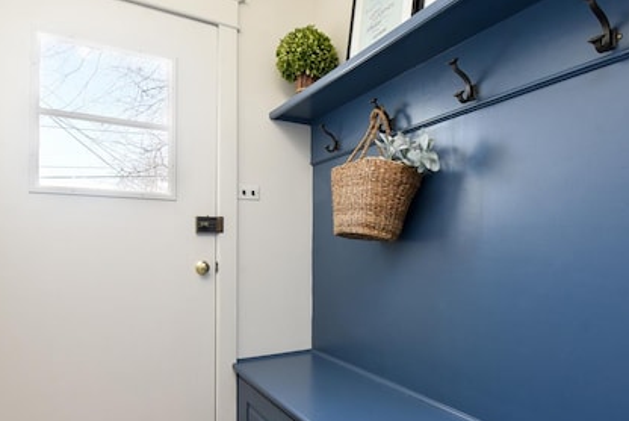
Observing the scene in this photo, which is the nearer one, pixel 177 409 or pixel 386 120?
pixel 386 120

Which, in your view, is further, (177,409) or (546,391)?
(177,409)

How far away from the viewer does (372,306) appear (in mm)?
1863

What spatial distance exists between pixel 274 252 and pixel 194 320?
539 millimetres

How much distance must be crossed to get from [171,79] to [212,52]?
0.26 meters

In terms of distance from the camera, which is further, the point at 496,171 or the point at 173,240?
the point at 173,240

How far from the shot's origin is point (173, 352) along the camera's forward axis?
200cm

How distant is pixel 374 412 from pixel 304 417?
25cm

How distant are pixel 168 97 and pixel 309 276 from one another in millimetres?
1151

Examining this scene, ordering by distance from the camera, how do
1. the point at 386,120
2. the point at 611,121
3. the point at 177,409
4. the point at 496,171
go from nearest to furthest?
the point at 611,121 → the point at 496,171 → the point at 386,120 → the point at 177,409

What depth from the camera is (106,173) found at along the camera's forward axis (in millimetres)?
1945

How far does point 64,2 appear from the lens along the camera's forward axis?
1.94 metres

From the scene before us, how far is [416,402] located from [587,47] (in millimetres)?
1247

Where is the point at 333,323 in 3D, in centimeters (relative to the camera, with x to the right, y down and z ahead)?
(10, 59, 217)

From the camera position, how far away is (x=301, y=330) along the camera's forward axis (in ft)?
7.67

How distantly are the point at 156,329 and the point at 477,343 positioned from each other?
1.42m

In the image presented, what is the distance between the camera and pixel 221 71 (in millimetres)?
2235

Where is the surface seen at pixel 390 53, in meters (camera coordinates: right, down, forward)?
(0.28, -0.56, 1.58)

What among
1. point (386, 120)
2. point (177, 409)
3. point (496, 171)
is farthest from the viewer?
point (177, 409)

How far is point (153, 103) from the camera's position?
6.81ft

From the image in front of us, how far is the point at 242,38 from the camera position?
234 cm

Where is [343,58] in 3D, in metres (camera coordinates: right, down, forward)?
(0.15, -0.76, 2.23)

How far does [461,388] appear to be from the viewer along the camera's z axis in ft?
4.55
